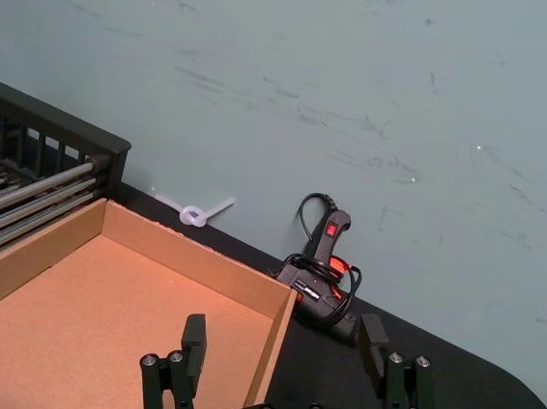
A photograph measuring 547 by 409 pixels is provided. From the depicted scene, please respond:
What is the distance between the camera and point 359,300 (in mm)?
425

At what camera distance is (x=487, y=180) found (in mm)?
346

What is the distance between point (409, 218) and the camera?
1.241ft

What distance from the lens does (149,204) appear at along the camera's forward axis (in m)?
0.445

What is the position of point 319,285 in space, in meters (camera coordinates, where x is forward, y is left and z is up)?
(0.355, -0.043, -0.075)

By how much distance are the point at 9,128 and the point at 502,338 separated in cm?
58.4

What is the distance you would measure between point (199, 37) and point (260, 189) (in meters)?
0.166

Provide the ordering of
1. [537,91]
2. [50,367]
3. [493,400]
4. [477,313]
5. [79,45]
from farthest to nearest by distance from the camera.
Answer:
1. [79,45]
2. [477,313]
3. [493,400]
4. [537,91]
5. [50,367]

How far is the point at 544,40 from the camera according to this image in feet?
0.987

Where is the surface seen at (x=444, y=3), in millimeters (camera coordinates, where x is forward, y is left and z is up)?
(313, -139, 165)

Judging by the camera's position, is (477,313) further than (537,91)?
Yes

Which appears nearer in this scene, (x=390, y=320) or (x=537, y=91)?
(x=537, y=91)

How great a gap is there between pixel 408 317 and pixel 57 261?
35.4 cm

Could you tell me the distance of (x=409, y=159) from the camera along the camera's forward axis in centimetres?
36.0

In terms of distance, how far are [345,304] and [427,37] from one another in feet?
0.795

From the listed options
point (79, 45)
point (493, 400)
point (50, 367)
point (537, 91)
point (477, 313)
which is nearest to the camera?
point (50, 367)

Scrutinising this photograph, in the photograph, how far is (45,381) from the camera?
22.9cm

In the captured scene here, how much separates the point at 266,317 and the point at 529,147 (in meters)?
0.275

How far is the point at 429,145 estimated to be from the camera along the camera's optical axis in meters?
0.351

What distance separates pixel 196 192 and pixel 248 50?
0.544 feet

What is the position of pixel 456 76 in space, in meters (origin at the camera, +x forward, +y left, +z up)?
(0.326, -0.156, 0.109)

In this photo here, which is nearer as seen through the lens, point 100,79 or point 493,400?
point 493,400

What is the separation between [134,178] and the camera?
46.2cm
